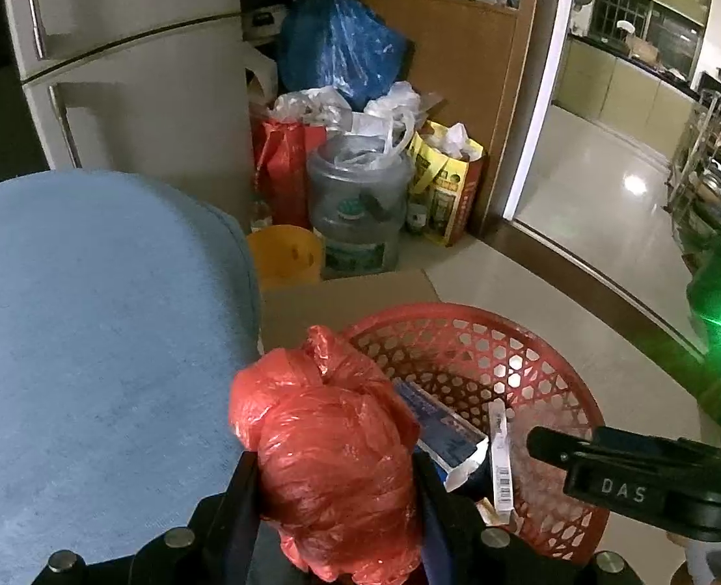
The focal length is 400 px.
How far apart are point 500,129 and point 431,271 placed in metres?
0.501

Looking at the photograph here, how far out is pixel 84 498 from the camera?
0.145 m

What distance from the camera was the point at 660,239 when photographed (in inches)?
65.98

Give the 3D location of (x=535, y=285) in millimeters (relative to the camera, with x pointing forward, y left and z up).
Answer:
(1231, -572, 41)

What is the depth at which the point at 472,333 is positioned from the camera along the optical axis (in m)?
0.334

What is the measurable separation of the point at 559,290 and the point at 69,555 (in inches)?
54.40

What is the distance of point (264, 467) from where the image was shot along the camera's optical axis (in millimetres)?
94

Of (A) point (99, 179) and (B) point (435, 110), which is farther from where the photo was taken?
(B) point (435, 110)

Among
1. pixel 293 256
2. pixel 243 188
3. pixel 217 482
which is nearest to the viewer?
pixel 217 482

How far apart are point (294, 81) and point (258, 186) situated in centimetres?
41.1

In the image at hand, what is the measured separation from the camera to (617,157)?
2460 mm

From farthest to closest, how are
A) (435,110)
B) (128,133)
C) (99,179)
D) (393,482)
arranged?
(435,110) > (128,133) > (99,179) > (393,482)

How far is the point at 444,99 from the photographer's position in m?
1.158

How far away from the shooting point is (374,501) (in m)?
0.086

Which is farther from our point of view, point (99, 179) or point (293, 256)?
point (293, 256)

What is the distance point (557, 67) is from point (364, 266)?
0.929m

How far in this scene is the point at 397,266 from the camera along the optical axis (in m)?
1.208

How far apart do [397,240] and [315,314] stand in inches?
26.83

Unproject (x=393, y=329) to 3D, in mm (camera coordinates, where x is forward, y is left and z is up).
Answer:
(321, -26, -30)

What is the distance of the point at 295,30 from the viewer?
110.4 centimetres

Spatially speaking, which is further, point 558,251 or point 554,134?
point 554,134

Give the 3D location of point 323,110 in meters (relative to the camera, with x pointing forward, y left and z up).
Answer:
(1.047, 0.093, 0.520)

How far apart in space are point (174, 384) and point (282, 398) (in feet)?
0.405
